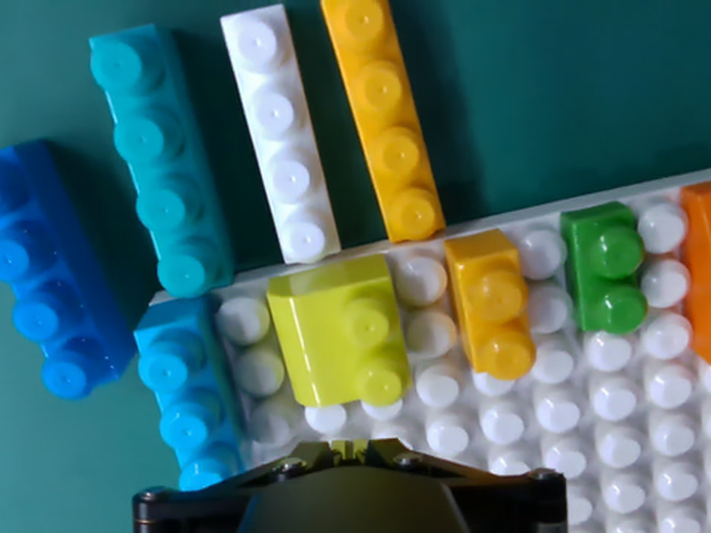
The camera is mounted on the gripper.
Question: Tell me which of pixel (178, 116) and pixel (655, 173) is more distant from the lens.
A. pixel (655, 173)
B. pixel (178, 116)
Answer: A

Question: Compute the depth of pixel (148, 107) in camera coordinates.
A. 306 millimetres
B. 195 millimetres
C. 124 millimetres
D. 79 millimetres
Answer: A

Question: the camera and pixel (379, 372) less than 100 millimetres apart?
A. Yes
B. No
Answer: B

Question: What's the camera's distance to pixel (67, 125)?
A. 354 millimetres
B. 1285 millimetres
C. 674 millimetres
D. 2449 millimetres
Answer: A

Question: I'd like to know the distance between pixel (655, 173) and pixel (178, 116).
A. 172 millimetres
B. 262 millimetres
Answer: B

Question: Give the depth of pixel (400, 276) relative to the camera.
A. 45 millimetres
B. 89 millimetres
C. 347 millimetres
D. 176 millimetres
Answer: C

